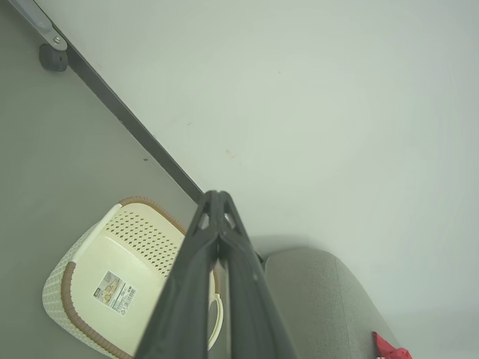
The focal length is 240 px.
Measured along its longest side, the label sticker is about 8.0 cm.
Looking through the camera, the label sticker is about 49.8 cm away.
